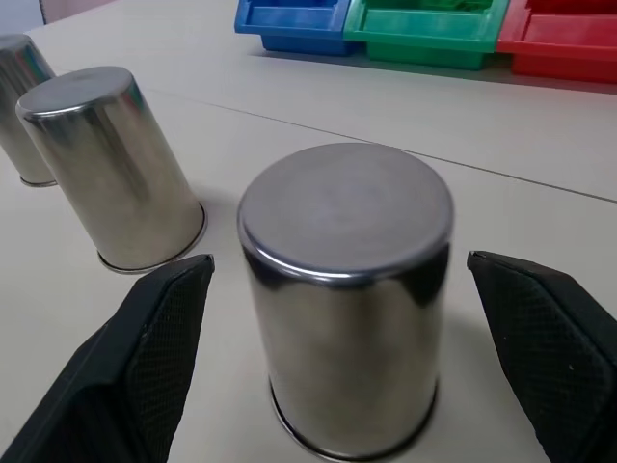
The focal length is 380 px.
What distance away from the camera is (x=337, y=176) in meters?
0.09

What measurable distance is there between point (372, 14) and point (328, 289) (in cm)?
30.5

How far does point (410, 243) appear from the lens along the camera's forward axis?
0.249 ft

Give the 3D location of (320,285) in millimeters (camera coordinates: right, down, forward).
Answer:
(3, 10, 74)

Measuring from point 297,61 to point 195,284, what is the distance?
13.09 inches

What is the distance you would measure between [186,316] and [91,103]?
4.30 inches

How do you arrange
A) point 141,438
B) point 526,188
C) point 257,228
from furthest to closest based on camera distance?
point 526,188 > point 257,228 > point 141,438

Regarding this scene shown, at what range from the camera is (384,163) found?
0.09 m

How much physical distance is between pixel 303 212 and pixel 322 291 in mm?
19

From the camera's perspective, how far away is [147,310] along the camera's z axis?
2.64 inches

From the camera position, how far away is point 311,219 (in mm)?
83

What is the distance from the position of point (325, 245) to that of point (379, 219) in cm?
1.3

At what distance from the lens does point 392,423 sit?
0.10m

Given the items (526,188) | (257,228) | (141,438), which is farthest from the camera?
(526,188)

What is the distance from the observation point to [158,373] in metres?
0.07

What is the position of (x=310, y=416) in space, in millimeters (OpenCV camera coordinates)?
(2, 52, 106)

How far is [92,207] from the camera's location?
0.17 meters

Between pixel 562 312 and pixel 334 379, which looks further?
pixel 334 379

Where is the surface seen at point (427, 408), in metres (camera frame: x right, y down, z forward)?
(0.037, 0.053, 0.113)

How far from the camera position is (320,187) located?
90mm

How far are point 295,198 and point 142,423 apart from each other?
0.05 m

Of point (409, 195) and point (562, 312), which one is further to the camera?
point (409, 195)

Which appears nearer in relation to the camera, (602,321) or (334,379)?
(602,321)
